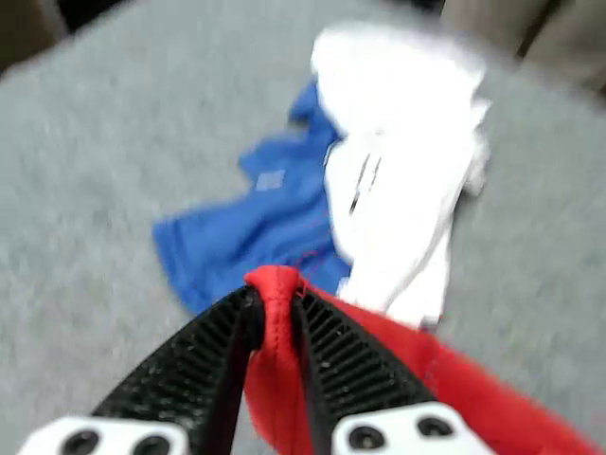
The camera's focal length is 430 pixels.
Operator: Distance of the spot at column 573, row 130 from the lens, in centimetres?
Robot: about 40.0 centimetres
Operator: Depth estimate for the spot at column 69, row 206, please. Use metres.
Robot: about 0.352 metres
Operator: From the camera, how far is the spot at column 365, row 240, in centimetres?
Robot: about 30.4 centimetres
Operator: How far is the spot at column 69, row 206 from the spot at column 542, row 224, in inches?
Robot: about 15.1 inches
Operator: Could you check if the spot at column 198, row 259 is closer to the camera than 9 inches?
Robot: no
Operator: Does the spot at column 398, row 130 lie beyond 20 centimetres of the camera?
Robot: yes
